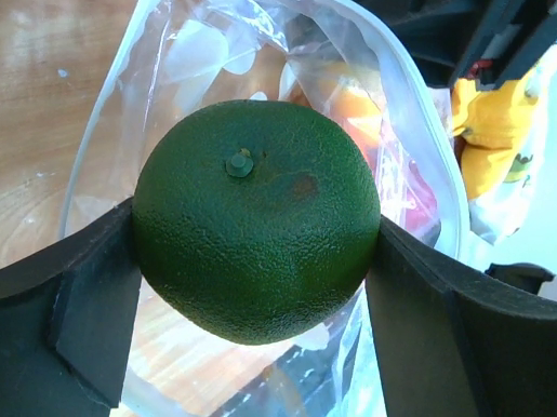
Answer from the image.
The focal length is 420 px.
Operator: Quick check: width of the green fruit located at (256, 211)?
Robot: 6.8 centimeters
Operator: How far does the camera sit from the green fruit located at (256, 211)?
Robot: 10.6 centimeters
